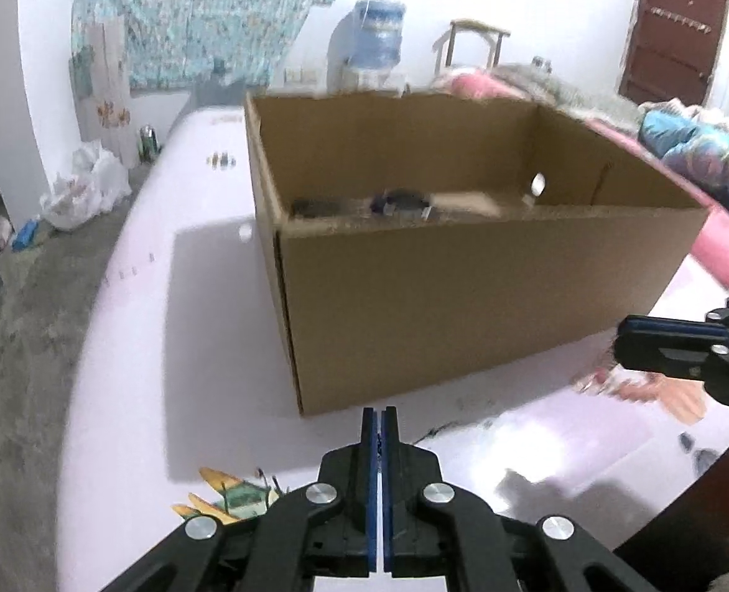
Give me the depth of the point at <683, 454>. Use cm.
It's 16.8 cm away.

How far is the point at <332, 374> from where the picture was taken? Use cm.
About 16.9 cm.

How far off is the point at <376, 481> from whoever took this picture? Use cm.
I'd estimate 8.4 cm.

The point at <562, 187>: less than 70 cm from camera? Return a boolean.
true

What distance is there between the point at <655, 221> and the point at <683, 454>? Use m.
About 0.153 m.

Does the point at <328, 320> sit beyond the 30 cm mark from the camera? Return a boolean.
false

